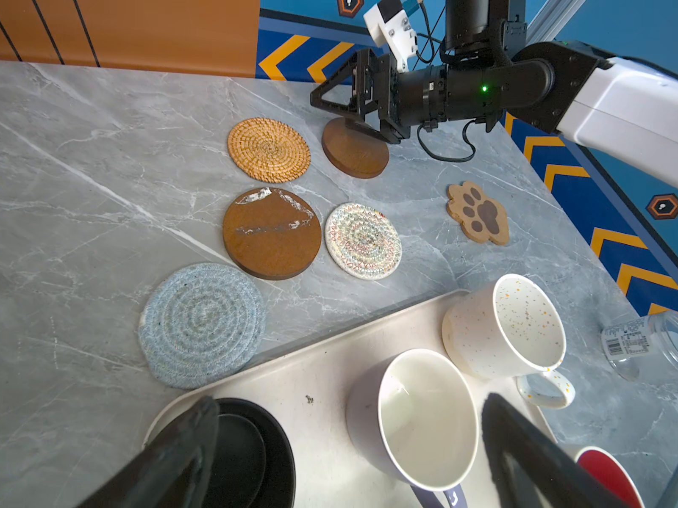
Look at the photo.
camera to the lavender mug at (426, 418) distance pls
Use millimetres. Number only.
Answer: 269
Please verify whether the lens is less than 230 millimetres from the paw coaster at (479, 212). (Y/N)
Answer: N
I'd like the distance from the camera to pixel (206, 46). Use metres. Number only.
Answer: 0.413
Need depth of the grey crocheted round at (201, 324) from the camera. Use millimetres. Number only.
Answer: 270
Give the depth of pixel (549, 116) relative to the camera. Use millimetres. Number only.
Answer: 242
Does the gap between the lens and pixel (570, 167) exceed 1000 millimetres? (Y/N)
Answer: N
